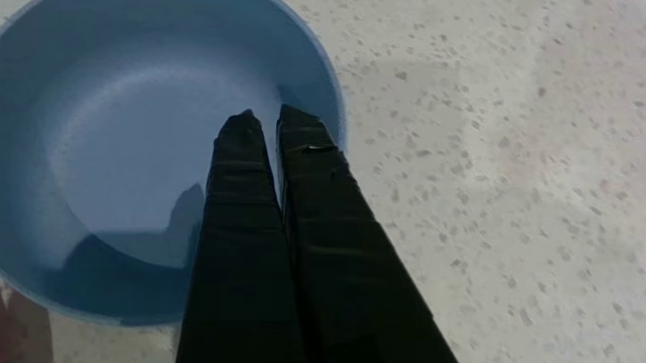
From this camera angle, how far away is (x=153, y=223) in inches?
7.76

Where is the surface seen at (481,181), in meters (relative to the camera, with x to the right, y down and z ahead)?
(0.057, 0.000, 0.226)

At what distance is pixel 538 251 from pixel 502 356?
0.040 metres

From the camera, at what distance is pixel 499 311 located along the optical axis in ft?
0.695

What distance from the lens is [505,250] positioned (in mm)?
219

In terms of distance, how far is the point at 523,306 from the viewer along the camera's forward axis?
0.214 m

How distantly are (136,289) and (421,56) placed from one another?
142 millimetres

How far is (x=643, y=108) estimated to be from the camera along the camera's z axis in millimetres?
241

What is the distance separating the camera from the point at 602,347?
8.37 inches

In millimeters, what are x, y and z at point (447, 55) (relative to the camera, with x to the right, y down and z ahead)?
(48, -50, 239)

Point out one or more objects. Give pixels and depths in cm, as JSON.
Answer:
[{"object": "bowl", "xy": [104, 130], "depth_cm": 20.2}]

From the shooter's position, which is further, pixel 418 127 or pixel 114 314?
pixel 418 127

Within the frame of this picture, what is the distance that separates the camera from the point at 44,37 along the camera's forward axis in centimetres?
17.8

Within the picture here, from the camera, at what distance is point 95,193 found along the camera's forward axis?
19.7 cm

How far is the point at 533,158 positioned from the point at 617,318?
0.061 meters

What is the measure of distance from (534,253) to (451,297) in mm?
35

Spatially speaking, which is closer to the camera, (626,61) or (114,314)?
(114,314)

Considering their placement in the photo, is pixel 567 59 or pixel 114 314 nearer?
pixel 114 314
